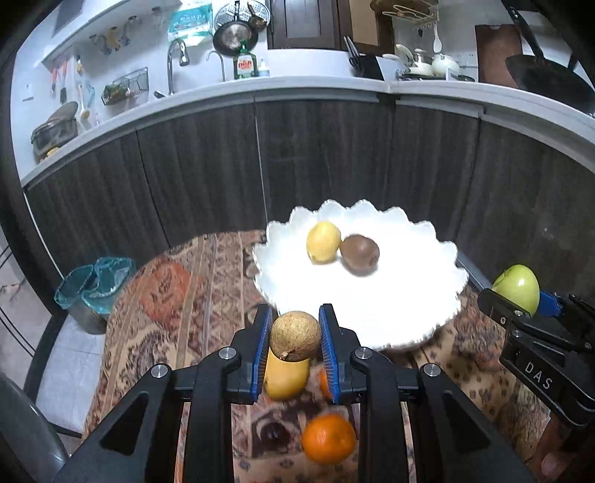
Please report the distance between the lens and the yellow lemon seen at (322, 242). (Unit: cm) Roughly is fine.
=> Maybe 33 cm.
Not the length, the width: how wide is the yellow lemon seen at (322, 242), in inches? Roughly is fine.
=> About 2 in across.
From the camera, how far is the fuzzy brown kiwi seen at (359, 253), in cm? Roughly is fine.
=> Roughly 31 cm.
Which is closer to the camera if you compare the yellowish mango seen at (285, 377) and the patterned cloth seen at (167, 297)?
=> The yellowish mango.
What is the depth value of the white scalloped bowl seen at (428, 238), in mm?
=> I'd say 317 mm.
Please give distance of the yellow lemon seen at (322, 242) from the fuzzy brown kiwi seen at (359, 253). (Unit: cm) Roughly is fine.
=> ~6 cm
